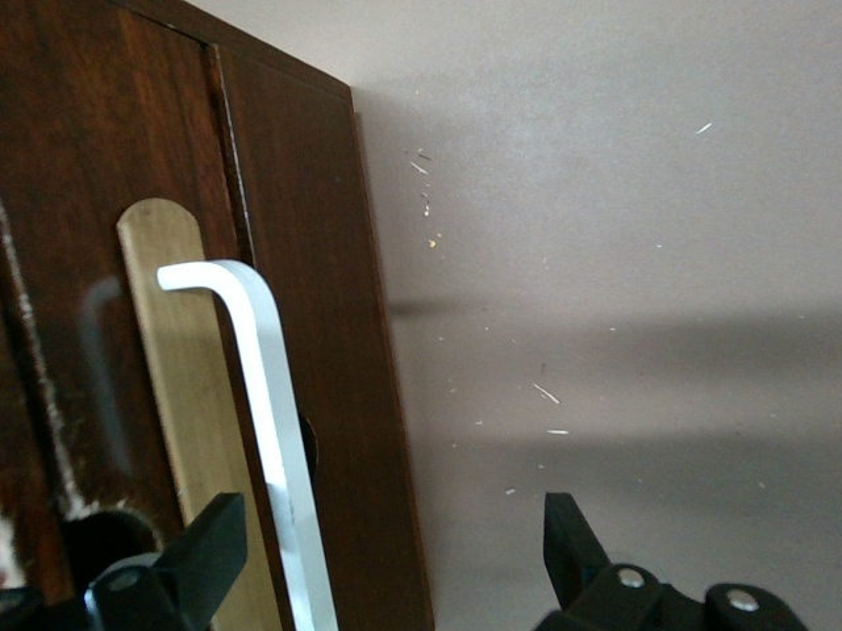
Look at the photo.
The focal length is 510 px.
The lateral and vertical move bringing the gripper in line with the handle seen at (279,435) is 3.3 cm left and 2.9 cm up.
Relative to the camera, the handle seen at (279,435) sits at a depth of 15.2 cm.
